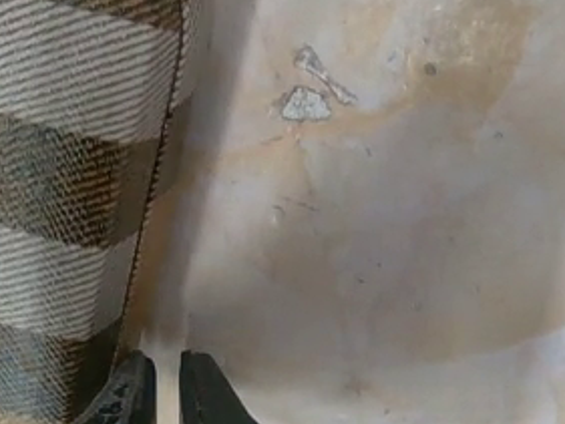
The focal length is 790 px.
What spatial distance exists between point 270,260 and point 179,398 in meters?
0.030

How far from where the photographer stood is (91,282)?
117mm

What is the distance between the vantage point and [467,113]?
120mm

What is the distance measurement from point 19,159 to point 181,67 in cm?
2.7

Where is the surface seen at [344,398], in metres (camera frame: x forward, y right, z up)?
(0.140, 0.011, -0.033)

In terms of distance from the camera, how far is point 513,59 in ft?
0.382

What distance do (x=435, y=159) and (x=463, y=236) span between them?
0.041 feet

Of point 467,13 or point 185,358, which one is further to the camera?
point 185,358

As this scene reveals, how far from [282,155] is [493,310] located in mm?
42

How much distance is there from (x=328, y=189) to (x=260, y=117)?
1.6 centimetres

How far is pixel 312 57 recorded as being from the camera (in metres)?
0.127

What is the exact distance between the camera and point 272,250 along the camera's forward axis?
0.451ft

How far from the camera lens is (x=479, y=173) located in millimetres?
122

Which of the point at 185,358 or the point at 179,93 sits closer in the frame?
the point at 179,93

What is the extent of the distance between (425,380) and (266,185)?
4.2 centimetres

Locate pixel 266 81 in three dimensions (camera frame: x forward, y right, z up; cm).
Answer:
(13.0, -0.3, 2.1)

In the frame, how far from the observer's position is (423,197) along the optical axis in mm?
126

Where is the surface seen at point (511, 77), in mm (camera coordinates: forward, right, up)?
(117, 32, 19)

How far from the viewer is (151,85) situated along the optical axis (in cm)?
10.9

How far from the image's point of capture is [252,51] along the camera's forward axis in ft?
0.427
